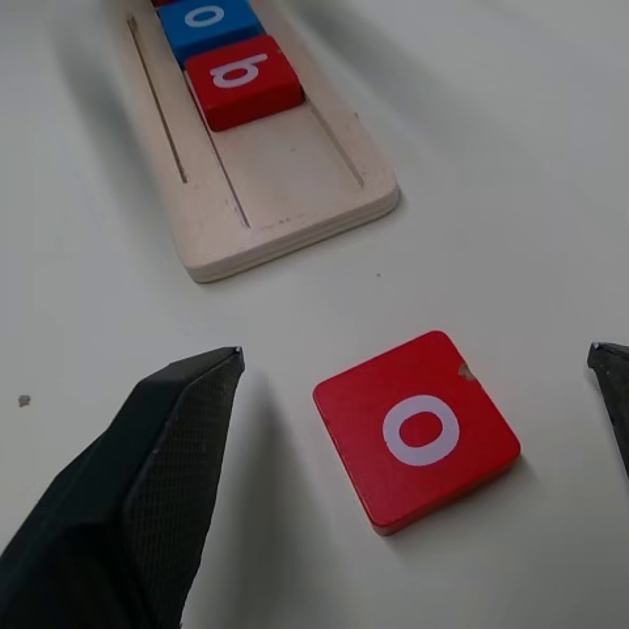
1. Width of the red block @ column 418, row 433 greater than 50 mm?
No.
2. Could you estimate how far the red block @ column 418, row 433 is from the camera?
About 4.1 in.
